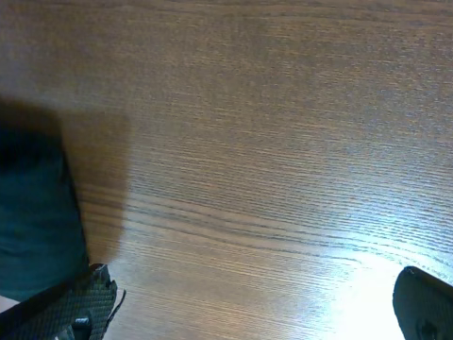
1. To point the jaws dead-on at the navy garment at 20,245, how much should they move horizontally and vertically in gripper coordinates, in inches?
Move the gripper 6.9 in left and 3.0 in down.
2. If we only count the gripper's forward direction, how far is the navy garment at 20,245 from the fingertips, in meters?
0.110 m in the pointing direction.
